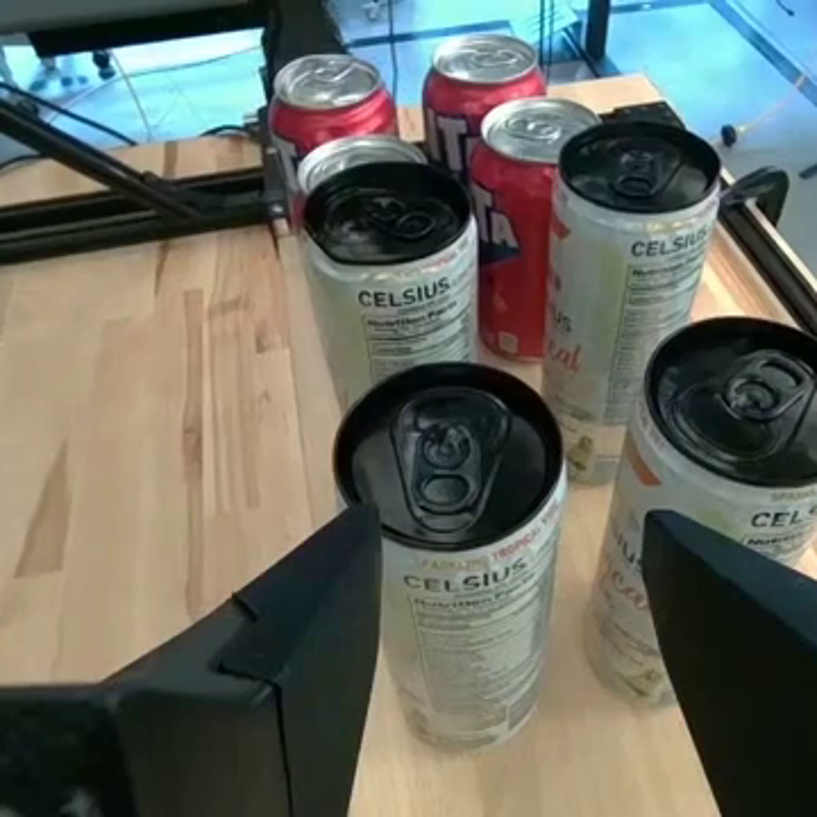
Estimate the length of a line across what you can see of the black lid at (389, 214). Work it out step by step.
True size ~ 5.3 cm
Edge pixels: (305, 214), (468, 214)
Size in the image = 468 - 305 = 163 px
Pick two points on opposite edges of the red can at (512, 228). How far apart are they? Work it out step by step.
True size ~ 12.1 cm
Edge pixels: (485, 344), (544, 99)
Size in the image = sqrt((544 - 485)**2 + (344 - 99)**2) = 252 px
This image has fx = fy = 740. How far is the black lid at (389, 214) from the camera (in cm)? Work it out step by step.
Depth = focal length * true size / size in the image = 740 * 5.3 / 163 = 24.1 cm
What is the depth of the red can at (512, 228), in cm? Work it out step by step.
Depth = focal length * true size / size in the image = 740 * 12.1 / 252 = 35.5 cm
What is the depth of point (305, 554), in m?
0.084
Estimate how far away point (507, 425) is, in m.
0.179
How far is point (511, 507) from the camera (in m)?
0.166
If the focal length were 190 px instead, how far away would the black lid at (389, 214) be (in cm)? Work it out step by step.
Depth = focal length * true size / size in the image = 190 * 5.3 / 163 = 6.2 cm
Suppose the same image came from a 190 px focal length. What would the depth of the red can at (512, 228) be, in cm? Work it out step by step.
Depth = focal length * true size / size in the image = 190 * 12.1 / 252 = 9.1 cm
